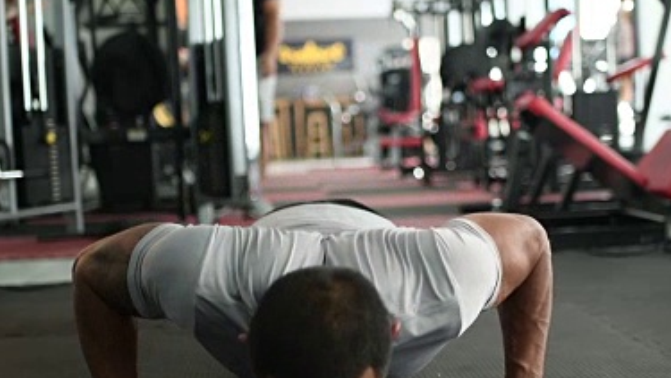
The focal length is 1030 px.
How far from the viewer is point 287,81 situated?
18.1 m

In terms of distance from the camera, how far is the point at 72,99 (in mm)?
5007

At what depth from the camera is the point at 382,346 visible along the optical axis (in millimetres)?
1162

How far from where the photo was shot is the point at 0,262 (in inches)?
167

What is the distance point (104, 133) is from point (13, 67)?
0.65 m

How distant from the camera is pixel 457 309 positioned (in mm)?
1358

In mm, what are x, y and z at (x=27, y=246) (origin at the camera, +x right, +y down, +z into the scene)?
(-1411, 263, 4833)

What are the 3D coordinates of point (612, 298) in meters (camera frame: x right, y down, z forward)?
(0.82, 0.32, 3.01)

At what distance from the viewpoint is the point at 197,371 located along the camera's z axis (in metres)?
2.27

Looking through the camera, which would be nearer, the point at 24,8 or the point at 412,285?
the point at 412,285

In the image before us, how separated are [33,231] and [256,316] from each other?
4502mm

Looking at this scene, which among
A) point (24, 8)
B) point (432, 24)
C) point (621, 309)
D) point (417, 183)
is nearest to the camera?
point (621, 309)

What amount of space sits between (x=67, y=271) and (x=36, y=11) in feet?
4.77

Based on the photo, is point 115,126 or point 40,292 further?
point 115,126

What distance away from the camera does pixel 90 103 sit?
7.85 metres

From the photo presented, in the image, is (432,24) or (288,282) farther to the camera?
(432,24)

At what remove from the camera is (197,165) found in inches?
199

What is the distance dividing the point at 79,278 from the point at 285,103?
15363mm

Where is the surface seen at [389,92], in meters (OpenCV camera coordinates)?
(0.58, -1.05, 11.20)

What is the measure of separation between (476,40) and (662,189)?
3405 millimetres

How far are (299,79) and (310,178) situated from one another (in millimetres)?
8042

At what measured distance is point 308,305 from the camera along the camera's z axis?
1.12 metres

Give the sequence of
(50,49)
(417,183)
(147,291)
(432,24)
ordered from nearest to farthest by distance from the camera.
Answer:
(147,291) < (50,49) < (417,183) < (432,24)
